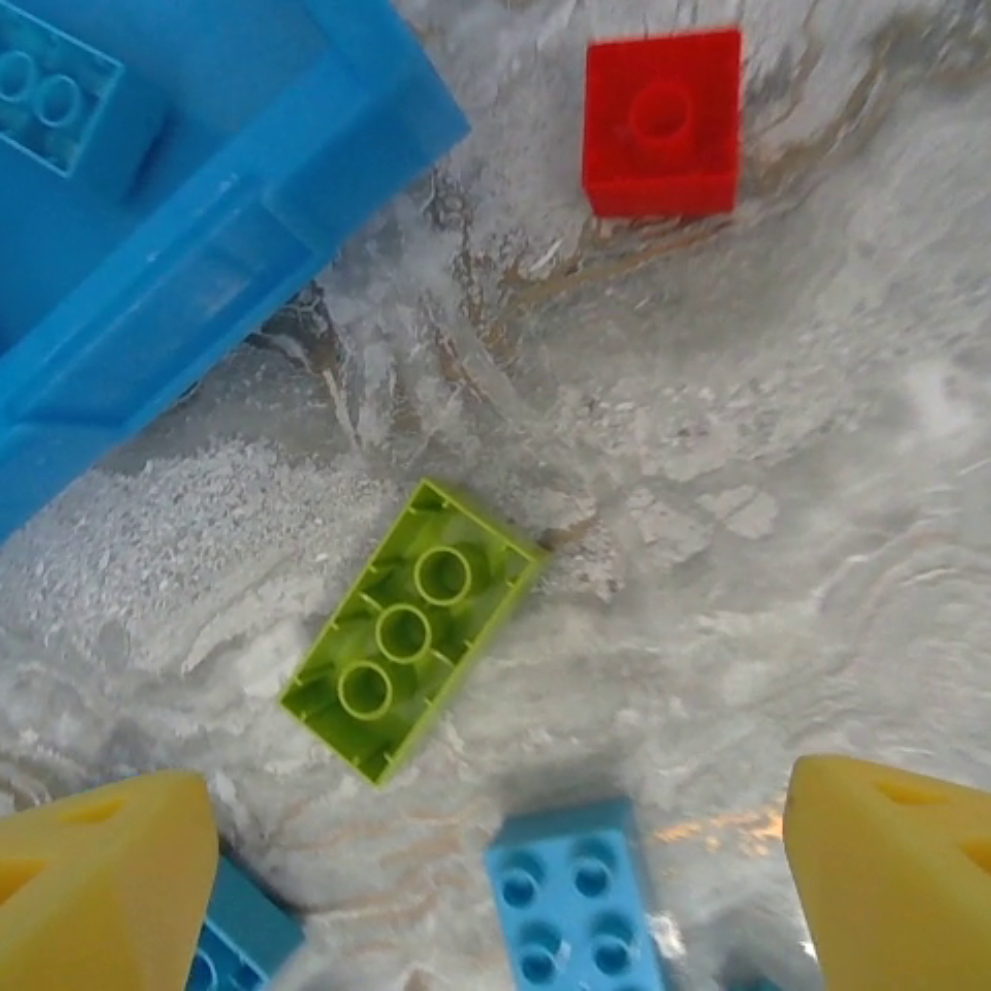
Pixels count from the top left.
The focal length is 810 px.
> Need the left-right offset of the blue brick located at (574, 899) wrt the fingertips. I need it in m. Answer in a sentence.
With respect to the gripper tips, the lateral displacement of the blue brick located at (574, 899) is 0.017 m to the right.
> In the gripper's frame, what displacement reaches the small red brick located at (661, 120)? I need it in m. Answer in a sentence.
Using the gripper's own axes, the move from the fingertips to the small red brick located at (661, 120) is 0.035 m to the right, 0.071 m up and 0.115 m forward.
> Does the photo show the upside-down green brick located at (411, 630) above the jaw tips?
Yes.
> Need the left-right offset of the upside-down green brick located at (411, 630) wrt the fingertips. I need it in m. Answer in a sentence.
With respect to the gripper tips, the lateral displacement of the upside-down green brick located at (411, 630) is 0.019 m to the left.
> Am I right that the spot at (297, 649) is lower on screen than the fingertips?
No.
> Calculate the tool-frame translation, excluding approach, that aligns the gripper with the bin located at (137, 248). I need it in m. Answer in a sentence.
To line the gripper up with the bin located at (137, 248) in its own frame, it should move 0.070 m to the left and 0.049 m up.
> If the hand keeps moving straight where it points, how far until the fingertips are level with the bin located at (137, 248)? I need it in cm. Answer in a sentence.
The fingertips would draw level with the bin located at (137, 248) after a forward move of 9.5 cm.
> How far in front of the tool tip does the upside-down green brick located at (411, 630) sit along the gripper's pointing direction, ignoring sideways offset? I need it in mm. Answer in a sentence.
Counting only the direction the gripper points, the upside-down green brick located at (411, 630) is ahead of the jaw tips by 86 mm.
